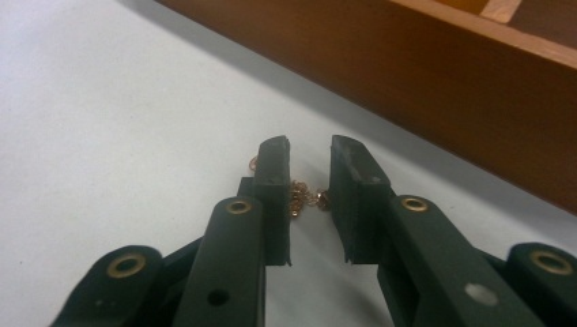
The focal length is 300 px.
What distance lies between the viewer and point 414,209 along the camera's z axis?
6.9 centimetres

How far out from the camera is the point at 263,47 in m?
0.14

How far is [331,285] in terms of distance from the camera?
0.323 feet

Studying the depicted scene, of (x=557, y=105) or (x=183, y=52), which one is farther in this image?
(x=183, y=52)

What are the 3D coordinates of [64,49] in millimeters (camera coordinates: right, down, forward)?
(-121, -62, 160)

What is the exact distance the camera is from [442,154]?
11.9 centimetres

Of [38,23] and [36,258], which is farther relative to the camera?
[38,23]

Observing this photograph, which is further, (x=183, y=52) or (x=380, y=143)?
(x=183, y=52)

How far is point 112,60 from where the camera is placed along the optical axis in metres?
0.15

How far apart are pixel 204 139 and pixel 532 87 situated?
11.4 centimetres

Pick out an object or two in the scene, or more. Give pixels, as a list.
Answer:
- thin gold chain (305, 198)

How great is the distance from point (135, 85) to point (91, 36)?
51 mm

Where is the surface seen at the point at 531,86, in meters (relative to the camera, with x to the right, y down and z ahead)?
(0.066, -0.021, 0.080)

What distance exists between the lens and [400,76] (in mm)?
105

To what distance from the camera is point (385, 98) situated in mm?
118

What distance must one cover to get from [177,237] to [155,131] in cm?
5.1

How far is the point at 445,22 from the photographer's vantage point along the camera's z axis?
0.267 ft

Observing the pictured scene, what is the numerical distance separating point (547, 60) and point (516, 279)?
0.179ft
